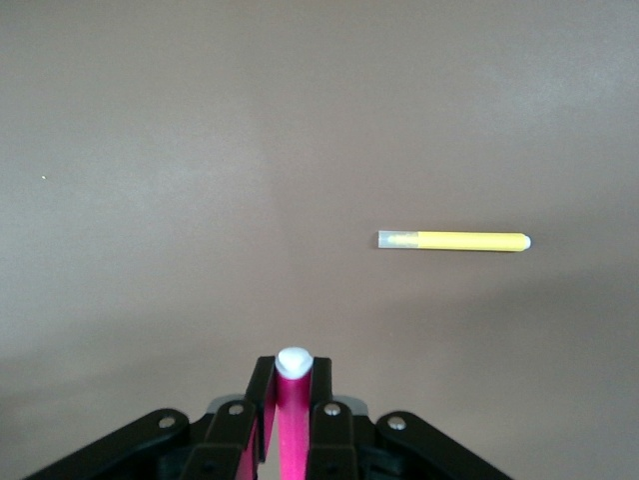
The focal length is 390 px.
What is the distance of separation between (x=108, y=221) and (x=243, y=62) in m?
0.20

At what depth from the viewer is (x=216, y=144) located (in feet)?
1.18

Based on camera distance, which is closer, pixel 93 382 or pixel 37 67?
pixel 37 67

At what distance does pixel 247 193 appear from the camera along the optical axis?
1.185 feet

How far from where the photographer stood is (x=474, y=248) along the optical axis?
0.34m

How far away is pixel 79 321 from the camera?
389 mm

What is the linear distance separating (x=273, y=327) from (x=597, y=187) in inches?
12.55

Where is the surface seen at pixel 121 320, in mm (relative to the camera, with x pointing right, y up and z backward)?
(-201, -79, -386)

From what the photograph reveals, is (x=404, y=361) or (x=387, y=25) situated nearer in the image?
(x=387, y=25)

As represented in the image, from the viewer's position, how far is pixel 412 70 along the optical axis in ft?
1.11

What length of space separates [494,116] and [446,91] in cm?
4.7

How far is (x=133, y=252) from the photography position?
0.38m

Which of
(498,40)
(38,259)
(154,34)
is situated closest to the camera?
(498,40)

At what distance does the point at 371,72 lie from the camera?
1.116 ft

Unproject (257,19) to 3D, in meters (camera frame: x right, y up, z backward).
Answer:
(-0.058, 0.198, -0.343)

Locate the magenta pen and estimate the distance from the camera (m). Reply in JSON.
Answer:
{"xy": [292, 421], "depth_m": 0.155}

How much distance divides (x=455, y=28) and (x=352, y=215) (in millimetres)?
184

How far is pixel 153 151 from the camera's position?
364 millimetres
